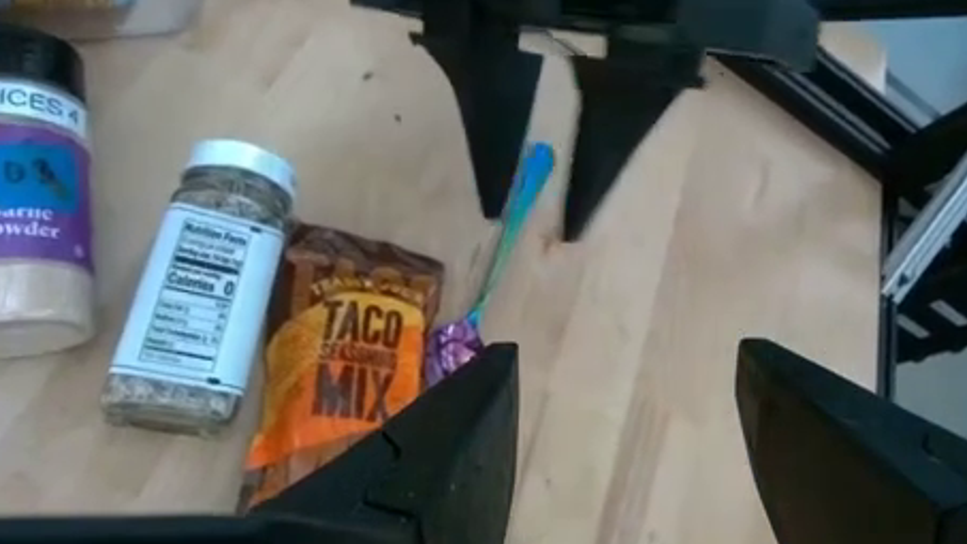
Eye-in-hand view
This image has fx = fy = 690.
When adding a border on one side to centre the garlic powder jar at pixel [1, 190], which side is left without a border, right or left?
Right.
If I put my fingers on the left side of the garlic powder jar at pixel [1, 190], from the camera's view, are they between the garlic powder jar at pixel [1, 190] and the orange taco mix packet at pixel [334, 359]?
No.
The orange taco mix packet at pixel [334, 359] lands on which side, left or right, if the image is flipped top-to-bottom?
Left.
